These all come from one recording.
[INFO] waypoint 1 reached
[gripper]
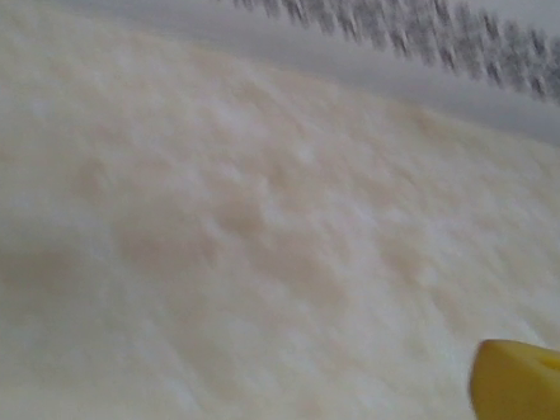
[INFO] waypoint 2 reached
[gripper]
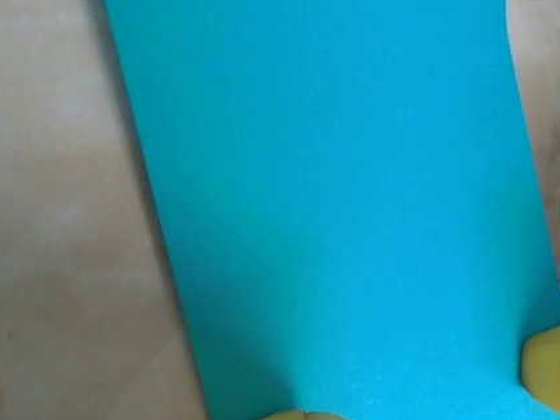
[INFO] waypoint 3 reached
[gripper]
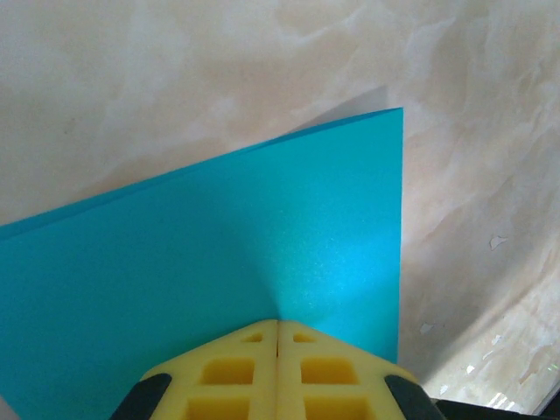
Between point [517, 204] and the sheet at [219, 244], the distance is 147 mm.
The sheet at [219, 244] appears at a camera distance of 74 mm.
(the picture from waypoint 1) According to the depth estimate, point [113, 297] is 289 mm from the camera.
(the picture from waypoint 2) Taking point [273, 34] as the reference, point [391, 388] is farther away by 21 mm.
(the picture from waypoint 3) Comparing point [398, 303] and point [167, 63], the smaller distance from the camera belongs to point [167, 63].
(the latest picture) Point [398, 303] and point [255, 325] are 57 mm apart.
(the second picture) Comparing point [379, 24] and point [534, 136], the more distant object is point [534, 136].
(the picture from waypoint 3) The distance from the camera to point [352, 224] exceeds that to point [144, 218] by 30 mm.
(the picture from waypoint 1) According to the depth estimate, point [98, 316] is 279 mm from the camera.
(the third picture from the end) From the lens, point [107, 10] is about 448 mm away.
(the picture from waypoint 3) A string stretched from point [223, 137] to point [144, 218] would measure 22 mm.
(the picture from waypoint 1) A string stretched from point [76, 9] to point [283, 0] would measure 195 mm.
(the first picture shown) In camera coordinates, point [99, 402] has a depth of 253 mm.
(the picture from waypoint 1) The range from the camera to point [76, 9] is 433 mm.
